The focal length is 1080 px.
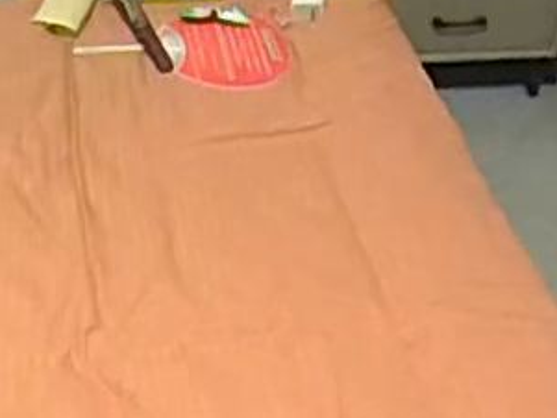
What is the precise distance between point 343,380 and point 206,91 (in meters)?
0.577

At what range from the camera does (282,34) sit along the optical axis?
172.5 cm

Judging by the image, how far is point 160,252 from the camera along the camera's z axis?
129.4cm

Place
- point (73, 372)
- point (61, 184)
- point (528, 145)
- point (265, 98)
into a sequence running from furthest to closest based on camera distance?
point (528, 145)
point (265, 98)
point (61, 184)
point (73, 372)

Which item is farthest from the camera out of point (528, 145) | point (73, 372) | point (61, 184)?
point (528, 145)

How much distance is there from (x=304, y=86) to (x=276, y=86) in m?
0.041

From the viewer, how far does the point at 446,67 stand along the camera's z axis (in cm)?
263.1

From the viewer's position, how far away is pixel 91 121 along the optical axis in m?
1.492

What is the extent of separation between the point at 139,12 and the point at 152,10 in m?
0.023

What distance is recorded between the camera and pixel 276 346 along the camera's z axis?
3.896 ft

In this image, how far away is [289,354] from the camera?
118.2 cm

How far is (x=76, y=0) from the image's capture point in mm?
1725

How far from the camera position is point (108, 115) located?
1507 millimetres

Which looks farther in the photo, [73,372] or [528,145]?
[528,145]

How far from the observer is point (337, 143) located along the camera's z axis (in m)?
1.484

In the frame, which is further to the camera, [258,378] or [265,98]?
[265,98]

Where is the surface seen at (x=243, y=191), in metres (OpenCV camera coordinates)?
(-0.045, -0.023, 1.398)

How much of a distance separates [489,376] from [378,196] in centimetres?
31.2

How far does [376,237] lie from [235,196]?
0.185 m

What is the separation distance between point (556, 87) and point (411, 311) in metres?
1.612

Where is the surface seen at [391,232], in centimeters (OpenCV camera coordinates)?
(13.9, 2.8, 136.1)

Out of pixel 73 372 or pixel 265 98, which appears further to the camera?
pixel 265 98

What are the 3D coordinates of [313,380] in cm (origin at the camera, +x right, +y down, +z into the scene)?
(3.6, 17.8, 114.5)
